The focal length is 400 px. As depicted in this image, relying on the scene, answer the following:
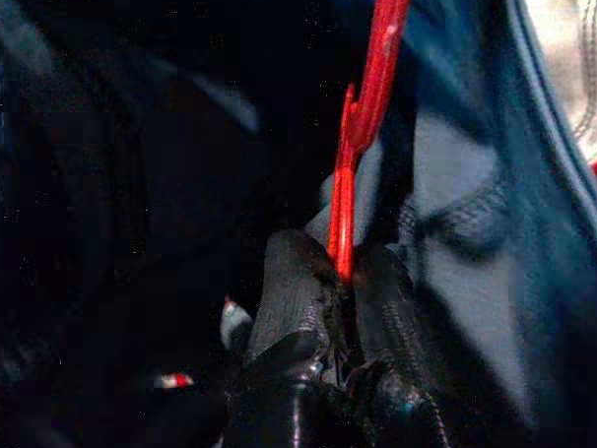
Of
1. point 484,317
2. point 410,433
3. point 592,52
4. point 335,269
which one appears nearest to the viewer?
point 410,433

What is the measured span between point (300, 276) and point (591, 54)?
169 millimetres

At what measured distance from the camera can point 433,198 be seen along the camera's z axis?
0.138 m

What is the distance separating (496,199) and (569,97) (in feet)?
0.311

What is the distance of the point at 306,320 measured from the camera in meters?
0.064

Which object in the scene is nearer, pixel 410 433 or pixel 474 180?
pixel 410 433

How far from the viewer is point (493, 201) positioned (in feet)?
0.406

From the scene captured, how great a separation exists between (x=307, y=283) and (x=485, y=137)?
0.088 m

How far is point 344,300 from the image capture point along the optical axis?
7.7cm

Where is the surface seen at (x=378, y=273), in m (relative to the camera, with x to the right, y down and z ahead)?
(0.016, 0.010, 0.078)

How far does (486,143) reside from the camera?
0.411ft

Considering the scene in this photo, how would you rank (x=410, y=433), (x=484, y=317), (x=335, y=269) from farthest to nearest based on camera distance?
(x=484, y=317) > (x=335, y=269) > (x=410, y=433)

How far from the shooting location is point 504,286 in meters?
0.121

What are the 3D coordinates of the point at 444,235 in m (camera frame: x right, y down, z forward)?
(0.050, 0.004, 0.136)

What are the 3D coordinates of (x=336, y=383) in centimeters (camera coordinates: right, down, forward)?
(0.6, 2.4, 6.0)

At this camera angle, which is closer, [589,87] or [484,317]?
[484,317]

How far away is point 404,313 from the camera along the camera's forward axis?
0.068 m

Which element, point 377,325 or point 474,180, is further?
point 474,180

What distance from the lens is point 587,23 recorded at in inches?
6.34

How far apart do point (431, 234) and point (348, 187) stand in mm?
55

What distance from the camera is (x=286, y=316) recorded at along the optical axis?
65 mm
